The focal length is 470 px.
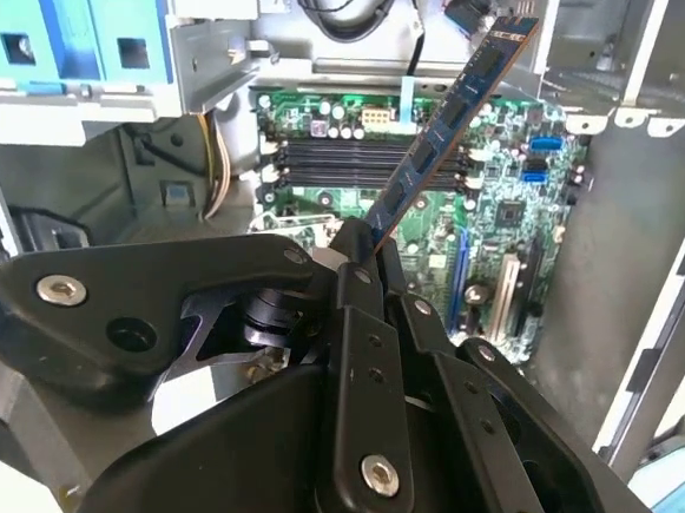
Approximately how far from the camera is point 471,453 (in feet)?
0.237

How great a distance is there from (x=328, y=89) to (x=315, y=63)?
0.020m

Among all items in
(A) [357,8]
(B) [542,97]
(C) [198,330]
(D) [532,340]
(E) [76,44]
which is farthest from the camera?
(D) [532,340]

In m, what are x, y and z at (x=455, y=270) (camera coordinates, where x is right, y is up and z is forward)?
(0.095, -0.012, 0.390)

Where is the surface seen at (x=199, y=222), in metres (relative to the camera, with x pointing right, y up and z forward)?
(-0.109, 0.026, 0.357)

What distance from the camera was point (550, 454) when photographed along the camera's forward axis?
0.091 metres

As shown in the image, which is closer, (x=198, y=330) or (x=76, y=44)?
(x=198, y=330)

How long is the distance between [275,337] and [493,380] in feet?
0.167

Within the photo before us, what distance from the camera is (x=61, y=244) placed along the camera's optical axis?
0.765ft

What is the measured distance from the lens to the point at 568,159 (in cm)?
34.6

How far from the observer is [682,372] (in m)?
0.242

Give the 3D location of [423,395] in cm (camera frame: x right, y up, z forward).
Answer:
(1.6, -2.8, 9.3)

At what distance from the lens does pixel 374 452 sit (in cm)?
6.5

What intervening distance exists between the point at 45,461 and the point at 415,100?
31.3 cm

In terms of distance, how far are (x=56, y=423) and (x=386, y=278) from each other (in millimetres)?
91

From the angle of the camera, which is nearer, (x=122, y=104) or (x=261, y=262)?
(x=261, y=262)

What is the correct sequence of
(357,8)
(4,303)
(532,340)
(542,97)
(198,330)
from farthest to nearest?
1. (532,340)
2. (357,8)
3. (542,97)
4. (198,330)
5. (4,303)

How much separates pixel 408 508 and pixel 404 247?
331 millimetres

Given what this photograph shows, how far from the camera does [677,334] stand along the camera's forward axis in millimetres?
230

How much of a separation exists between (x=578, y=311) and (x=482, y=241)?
9.1 centimetres

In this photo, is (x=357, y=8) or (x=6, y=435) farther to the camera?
(x=357, y=8)

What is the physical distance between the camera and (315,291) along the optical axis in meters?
0.115

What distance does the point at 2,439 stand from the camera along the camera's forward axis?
0.076 metres
